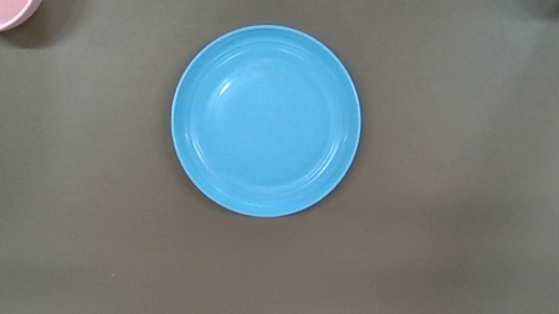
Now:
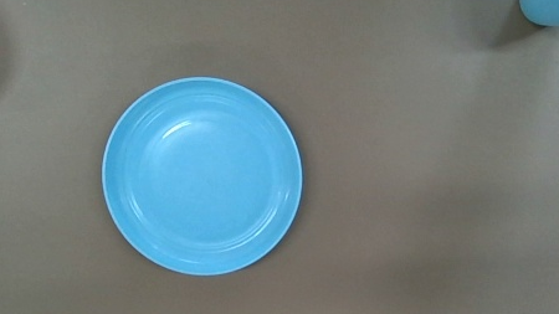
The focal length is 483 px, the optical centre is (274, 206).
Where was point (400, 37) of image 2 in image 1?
[463, 1]
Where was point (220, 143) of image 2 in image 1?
[284, 91]
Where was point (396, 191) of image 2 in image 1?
[446, 149]
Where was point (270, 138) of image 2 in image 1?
[332, 89]
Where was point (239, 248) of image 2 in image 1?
[293, 194]
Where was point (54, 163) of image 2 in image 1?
[122, 100]
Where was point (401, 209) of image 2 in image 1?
[449, 166]
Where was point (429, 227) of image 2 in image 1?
[473, 186]
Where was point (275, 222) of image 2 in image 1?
[330, 171]
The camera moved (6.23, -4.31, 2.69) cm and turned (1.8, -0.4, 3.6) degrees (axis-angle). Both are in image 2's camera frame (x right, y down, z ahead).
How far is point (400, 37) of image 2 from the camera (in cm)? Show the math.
In image 1: (463, 1)
Lens distortion: small
With the camera's turn undone = (463, 1) rotated by (-1.8, 0.4, -3.6) degrees = (452, 7)
Shift in x = 452 - 400 = 52 px
Pixels from centre = 452 - 274 = 178 px
Depth = (focal length * move right - pixels from centre * move ahead) / shift = (483 * 6.23 - 178 * 2.69) / 52 = (3009.09 - 478.82) / 52 = 2530.27 / 52 = 48.7 cm
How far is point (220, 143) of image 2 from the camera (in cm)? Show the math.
In image 1: (284, 91)
Lens distortion: small
With the camera's turn undone = (284, 91) rotated by (-1.8, 0.4, -3.6) degrees = (281, 106)
Shift in x = 281 - 220 = 61 px
Pixels from centre = 281 - 274 = 7 px
Depth = (focal length * move right - pixels from centre * move ahead) / shift = (483 * 6.23 - 7 * 2.69) / 61 = (3009.09 - 18.83) / 61 = 2990.26 / 61 = 49.0 cm
